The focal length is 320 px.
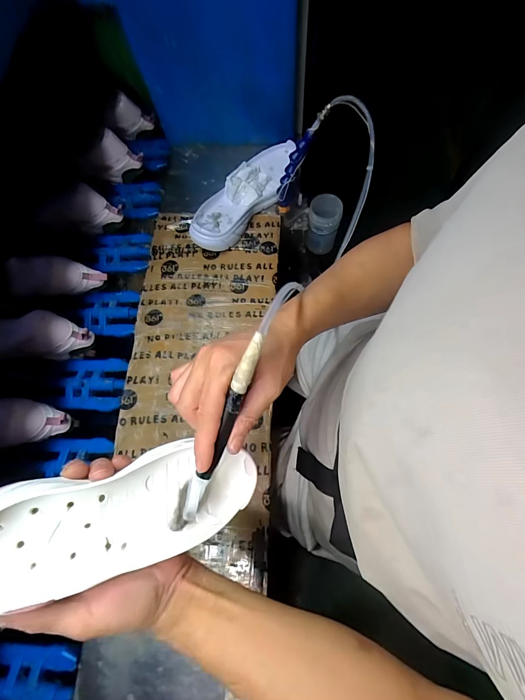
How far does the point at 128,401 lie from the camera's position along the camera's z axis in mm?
535

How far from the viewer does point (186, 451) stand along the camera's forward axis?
303 mm

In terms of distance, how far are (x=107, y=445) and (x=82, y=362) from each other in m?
0.159

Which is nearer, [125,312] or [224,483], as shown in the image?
[224,483]

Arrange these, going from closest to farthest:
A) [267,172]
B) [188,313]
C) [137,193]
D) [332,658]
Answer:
1. [332,658]
2. [188,313]
3. [267,172]
4. [137,193]

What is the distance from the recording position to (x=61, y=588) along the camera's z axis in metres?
0.235

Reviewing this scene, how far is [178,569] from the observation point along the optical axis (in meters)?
0.290

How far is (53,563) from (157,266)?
49.2 cm

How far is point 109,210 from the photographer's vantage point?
65.9 centimetres

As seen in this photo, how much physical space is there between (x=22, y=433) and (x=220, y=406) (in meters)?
0.407

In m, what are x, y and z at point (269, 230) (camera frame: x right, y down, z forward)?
(0.013, -0.234, 0.623)

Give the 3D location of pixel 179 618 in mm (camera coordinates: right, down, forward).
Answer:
(-69, 223, 277)

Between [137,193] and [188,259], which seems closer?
[188,259]

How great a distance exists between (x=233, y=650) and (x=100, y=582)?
0.401 feet

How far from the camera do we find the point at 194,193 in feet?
2.210

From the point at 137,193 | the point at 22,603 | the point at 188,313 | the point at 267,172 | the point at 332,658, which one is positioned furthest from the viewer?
the point at 137,193

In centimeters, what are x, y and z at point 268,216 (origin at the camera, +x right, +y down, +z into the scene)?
(1.2, -26.9, 63.8)

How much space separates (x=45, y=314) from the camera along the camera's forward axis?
51.6 cm

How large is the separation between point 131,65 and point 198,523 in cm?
77.0

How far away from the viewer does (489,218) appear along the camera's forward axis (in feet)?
0.699

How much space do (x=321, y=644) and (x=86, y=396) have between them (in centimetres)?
49.5

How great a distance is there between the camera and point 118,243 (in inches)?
26.80

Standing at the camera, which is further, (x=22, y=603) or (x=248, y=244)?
(x=248, y=244)
